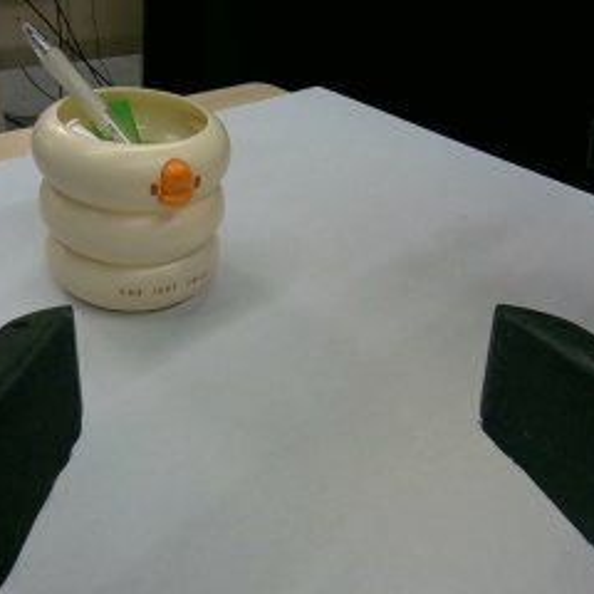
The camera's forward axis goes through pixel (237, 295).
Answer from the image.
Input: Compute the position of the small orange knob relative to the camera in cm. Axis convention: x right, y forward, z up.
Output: (-2.9, 24.9, 5.2)
